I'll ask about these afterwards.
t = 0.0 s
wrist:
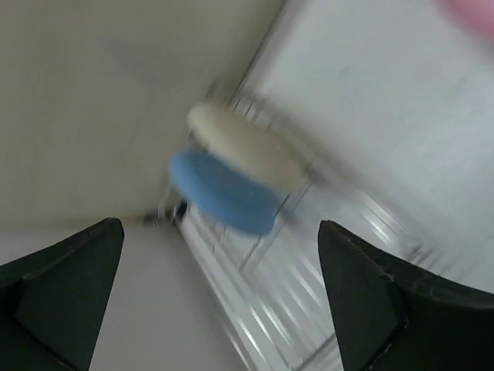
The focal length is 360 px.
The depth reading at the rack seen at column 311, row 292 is 587 mm.
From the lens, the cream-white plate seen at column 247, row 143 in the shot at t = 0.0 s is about 505 mm away.
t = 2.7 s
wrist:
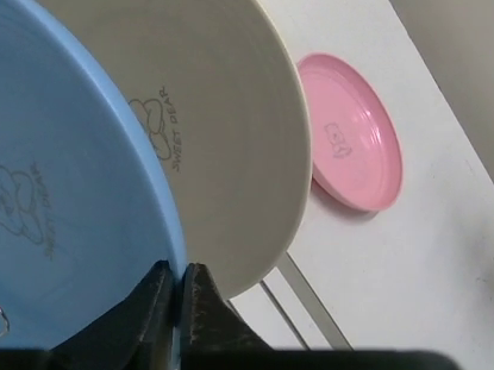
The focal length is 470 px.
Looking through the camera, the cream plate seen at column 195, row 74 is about 220 mm away.
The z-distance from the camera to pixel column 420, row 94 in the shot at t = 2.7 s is 797 mm.
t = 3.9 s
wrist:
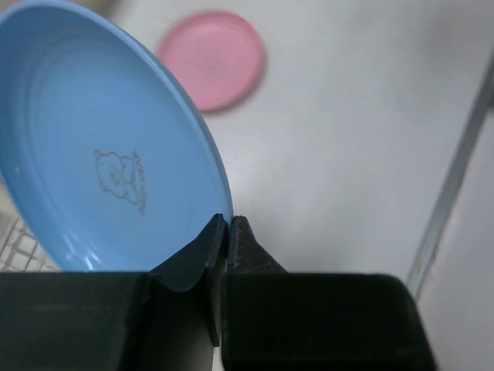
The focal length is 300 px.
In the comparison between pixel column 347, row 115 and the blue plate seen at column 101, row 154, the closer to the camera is the blue plate seen at column 101, row 154.
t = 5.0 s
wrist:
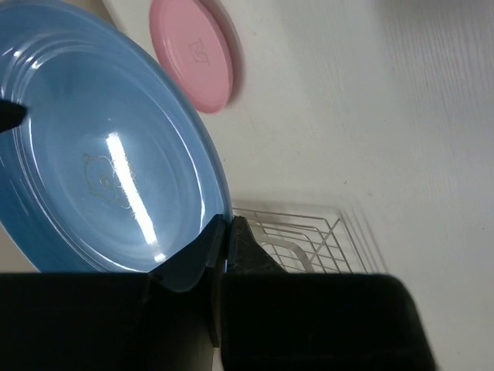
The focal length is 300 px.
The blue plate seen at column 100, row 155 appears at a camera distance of 172 mm.
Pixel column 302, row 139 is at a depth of 448 mm.
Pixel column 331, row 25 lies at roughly 316 mm from the camera.
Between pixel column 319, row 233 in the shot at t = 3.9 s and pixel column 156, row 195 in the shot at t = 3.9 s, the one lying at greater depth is pixel column 319, row 233 in the shot at t = 3.9 s.
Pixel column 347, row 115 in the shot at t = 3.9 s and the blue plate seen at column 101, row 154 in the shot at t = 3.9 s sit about 437 mm from each other.
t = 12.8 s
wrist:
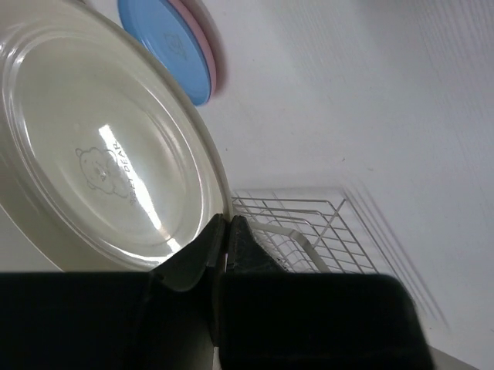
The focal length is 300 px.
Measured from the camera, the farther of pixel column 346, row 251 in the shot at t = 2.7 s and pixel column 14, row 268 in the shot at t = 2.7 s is pixel column 346, row 251 in the shot at t = 2.7 s.
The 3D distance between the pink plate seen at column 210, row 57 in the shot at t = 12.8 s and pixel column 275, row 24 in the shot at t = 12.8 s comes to 128 mm.
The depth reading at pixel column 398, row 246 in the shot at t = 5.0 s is 430 mm.
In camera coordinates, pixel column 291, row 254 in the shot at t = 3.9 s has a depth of 475 mm.
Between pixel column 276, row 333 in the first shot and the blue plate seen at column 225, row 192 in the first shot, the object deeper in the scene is pixel column 276, row 333 in the first shot.
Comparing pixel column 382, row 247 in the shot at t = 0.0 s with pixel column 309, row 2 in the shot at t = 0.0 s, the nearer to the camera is pixel column 382, row 247 in the shot at t = 0.0 s.
